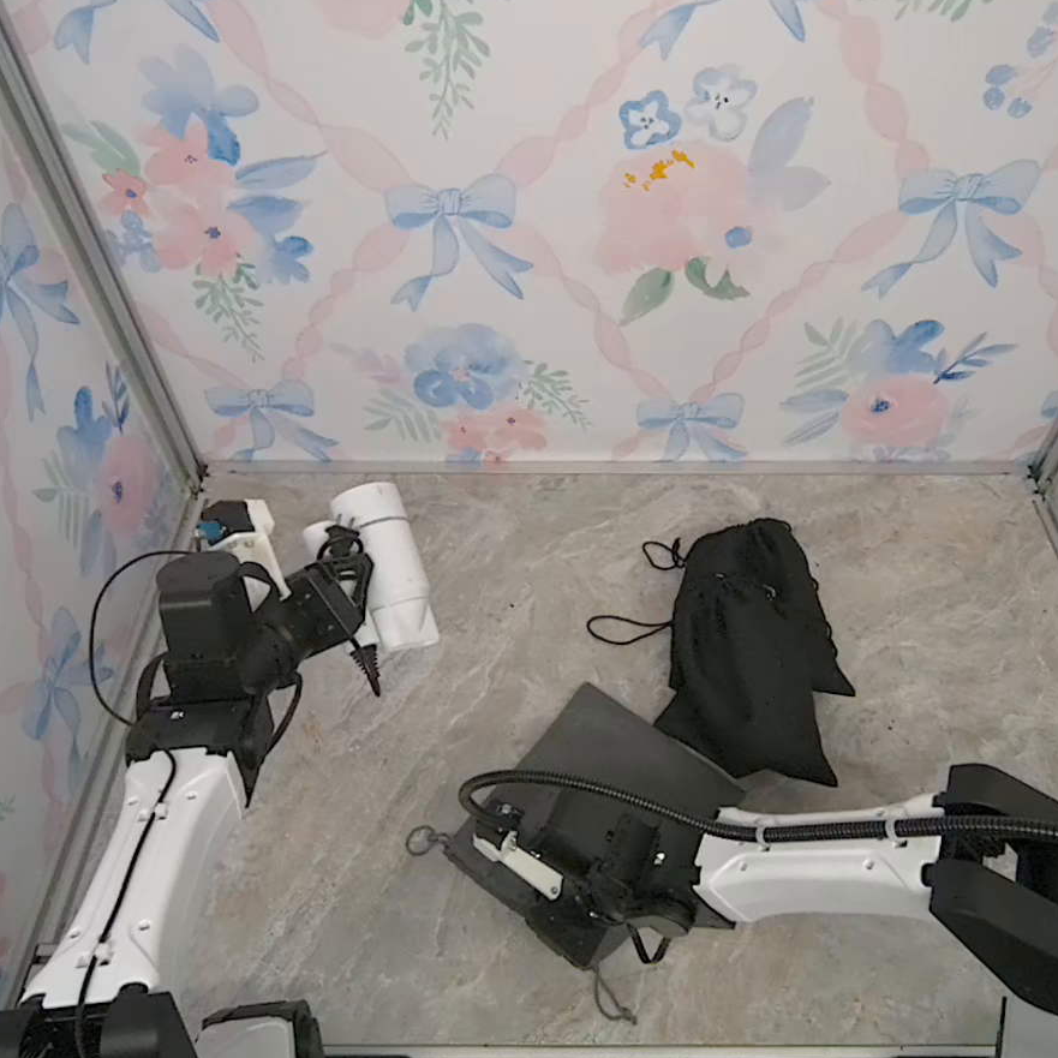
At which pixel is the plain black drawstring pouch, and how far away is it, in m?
(777, 565), 1.026 m
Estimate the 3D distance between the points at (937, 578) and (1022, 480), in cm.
26.1
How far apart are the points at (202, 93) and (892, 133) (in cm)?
69.3
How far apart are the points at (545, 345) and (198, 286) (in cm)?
41.2
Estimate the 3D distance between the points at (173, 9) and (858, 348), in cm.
82.1
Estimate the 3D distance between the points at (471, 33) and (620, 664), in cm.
66.5
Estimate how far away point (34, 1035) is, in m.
0.417
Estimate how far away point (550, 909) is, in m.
0.760
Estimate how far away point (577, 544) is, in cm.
115.2
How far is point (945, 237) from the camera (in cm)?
100.3
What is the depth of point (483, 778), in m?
0.660
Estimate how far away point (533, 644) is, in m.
1.054
